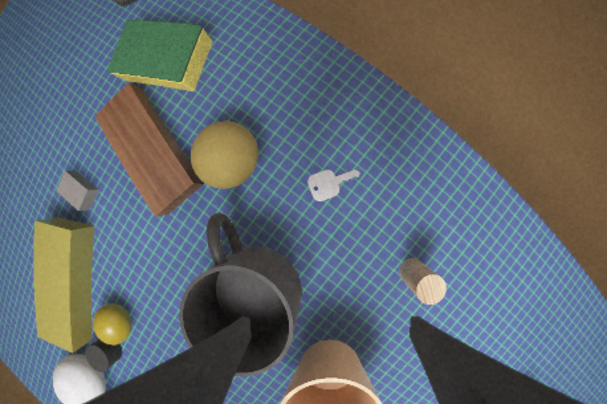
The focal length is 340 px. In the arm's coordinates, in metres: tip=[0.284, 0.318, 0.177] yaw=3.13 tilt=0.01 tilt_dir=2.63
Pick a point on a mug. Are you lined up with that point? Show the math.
Mug: at (243, 298)
Going straight down, the gripper lands at: (328, 259)
Error right in the picture ≈ -0.080 m
Error up in the picture ≈ -0.037 m
Picture right, in the arm's axes = (cos(yaw), sin(yaw)) = (cos(3.13), sin(3.13)) = (-1.000, 0.012)
Picture up, in the arm's axes = (-sin(yaw), cos(yaw)) = (-0.012, -1.000)
Move = error right * picture right + error up * picture up = -0.080 * (-1.000, 0.012) + (-0.037) * (-0.012, -1.000) = (0.080, 0.036) m
Goal = tip + move = (0.284, 0.318) + (0.080, 0.036) = (0.364, 0.354) m
Distance to move = sqrt(0.080^2 + 0.036^2) = 0.088 m
Lined up (within 0.02 m)? 0.088 >= 0.02, so no
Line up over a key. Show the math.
Key: at (328, 183)
Going straight down, the gripper lands at: (328, 259)
Error right in the picture ≈ 0.000 m
Error up in the picture ≈ 0.068 m
Picture right, in the arm's axes = (cos(yaw), sin(yaw)) = (cos(3.13), sin(3.13)) = (-1.000, 0.012)
Picture up, in the arm's axes = (-sin(yaw), cos(yaw)) = (-0.012, -1.000)
Move = error right * picture right + error up * picture up = 0.000 * (-1.000, 0.012) + 0.068 * (-0.012, -1.000) = (-0.001, -0.068) m
Goal = tip + move = (0.284, 0.318) + (-0.001, -0.068) = (0.283, 0.250) m
Distance to move = sqrt((-0.001)^2 + (-0.068)^2) = 0.068 m
Lined up before moving (within 0.02 m)? 0.068 >= 0.02, so no
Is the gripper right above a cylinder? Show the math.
Cylinder: at (423, 281)
Going straight down, the gripper lands at: (328, 259)
Error right in the picture ≈ 0.071 m
Error up in the picture ≈ -0.005 m
Picture right, in the arm's axes = (cos(yaw), sin(yaw)) = (cos(3.13), sin(3.13)) = (-1.000, 0.012)
Picture up, in the arm's axes = (-sin(yaw), cos(yaw)) = (-0.012, -1.000)
Move = error right * picture right + error up * picture up = 0.071 * (-1.000, 0.012) + (-0.005) * (-0.012, -1.000) = (-0.071, 0.006) m
Goal = tip + move = (0.284, 0.318) + (-0.071, 0.006) = (0.213, 0.324) m
Distance to move = sqrt((-0.071)^2 + 0.006^2) = 0.071 m
Lined up (within 0.02 m)? 0.071 >= 0.02, so no
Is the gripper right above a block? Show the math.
Block: at (147, 150)
Going straight down, the gripper lands at: (328, 259)
Error right in the picture ≈ -0.160 m
Error up in the picture ≈ 0.103 m
Picture right, in the arm's axes = (cos(yaw), sin(yaw)) = (cos(3.13), sin(3.13)) = (-1.000, 0.012)
Picture up, in the arm's axes = (-sin(yaw), cos(yaw)) = (-0.012, -1.000)
Move = error right * picture right + error up * picture up = -0.160 * (-1.000, 0.012) + 0.103 * (-0.012, -1.000) = (0.159, -0.105) m
Goal = tip + move = (0.284, 0.318) + (0.159, -0.105) = (0.443, 0.213) m
Distance to move = sqrt(0.159^2 + (-0.105)^2) = 0.191 m
Lined up (within 0.02 m)? 0.191 >= 0.02, so no
